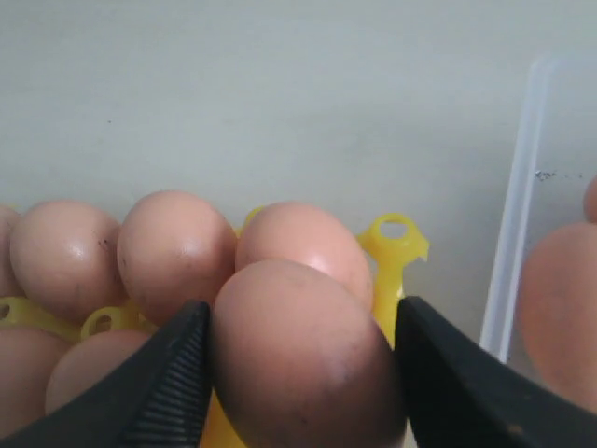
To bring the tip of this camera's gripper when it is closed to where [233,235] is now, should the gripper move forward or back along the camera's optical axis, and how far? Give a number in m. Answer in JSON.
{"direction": "forward", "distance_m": 0.044}

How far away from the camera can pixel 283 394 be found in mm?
89

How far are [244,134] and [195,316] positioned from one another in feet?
0.573

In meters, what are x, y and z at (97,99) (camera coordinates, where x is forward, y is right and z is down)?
(0.320, -0.138, -0.074)

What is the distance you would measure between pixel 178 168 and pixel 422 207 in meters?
0.138

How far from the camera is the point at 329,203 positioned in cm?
22.6

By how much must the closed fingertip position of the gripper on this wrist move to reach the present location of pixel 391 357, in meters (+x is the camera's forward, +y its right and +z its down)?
(-0.017, 0.019, 0.000)

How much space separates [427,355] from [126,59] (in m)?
0.319

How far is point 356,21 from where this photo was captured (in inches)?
11.74

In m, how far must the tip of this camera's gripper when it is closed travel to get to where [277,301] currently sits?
0.026

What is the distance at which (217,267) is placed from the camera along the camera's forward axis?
0.152m

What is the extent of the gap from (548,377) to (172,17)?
33.8 centimetres

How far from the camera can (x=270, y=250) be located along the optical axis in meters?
0.132

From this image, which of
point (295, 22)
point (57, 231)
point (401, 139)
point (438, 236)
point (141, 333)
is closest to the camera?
point (141, 333)

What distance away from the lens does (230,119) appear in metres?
0.277

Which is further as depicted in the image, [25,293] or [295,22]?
[295,22]

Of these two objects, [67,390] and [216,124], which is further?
[216,124]

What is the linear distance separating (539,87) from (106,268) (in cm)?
21.8

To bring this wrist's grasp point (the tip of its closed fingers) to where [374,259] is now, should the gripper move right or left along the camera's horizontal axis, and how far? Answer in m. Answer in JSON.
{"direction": "right", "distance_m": 0.025}

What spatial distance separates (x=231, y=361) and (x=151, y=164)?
0.198 meters

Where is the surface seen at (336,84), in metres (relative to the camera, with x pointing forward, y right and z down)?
(0.271, 0.023, -0.071)

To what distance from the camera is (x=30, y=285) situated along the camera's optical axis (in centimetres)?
16.9

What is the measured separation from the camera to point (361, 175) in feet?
0.758

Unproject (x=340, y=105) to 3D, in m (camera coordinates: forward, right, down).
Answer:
(0.261, 0.025, -0.057)

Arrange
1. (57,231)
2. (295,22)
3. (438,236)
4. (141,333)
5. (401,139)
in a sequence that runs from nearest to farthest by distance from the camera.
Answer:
1. (141,333)
2. (57,231)
3. (438,236)
4. (401,139)
5. (295,22)

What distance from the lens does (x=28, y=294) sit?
174 millimetres
